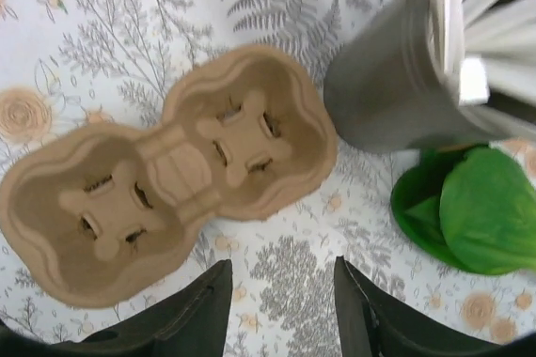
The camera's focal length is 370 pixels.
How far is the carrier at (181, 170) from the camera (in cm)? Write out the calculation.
True span ≈ 21.0 cm
Edges: (20, 256), (319, 99)
Span in the image = √((319 - 20)² + (256 - 99)²) = 338 px
Depth = focal length · true span / span in the image = 370 · 21.0 / 338 = 23.0 cm
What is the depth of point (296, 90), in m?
0.248
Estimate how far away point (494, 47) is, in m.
0.221
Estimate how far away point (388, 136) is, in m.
0.259
